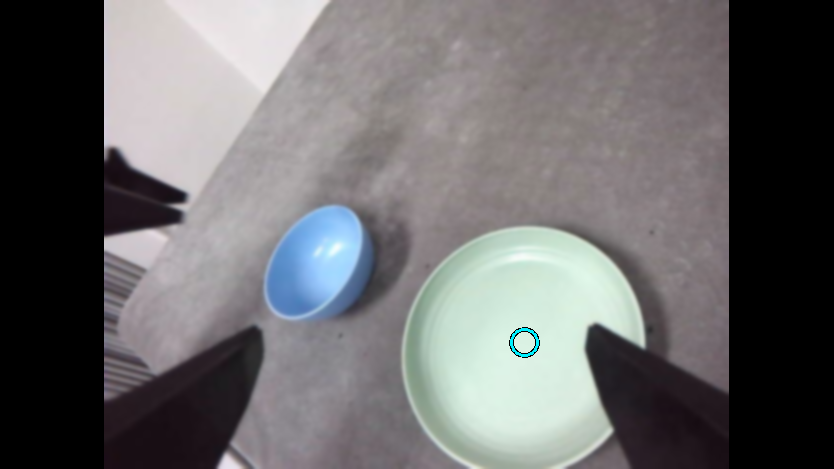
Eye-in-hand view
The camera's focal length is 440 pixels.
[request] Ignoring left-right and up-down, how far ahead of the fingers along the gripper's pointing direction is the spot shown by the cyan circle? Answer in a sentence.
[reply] The forward offset of the spot shown by the cyan circle from the gripper's fingertips along the tool axis is 20.5 cm.
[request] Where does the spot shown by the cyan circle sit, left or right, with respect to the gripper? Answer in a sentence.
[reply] The spot shown by the cyan circle is positioned to the gripper's right.
